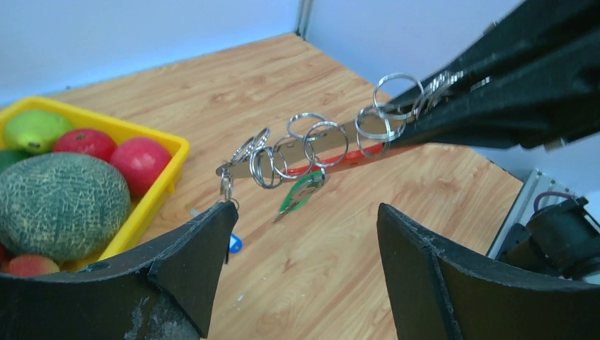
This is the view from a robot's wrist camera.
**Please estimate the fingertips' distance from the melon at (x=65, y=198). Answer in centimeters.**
26.9 centimeters.

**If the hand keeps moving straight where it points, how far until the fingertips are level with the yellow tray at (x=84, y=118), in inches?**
9.9 inches.

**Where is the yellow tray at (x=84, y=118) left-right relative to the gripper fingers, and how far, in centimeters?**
Left: 31.7 centimeters.

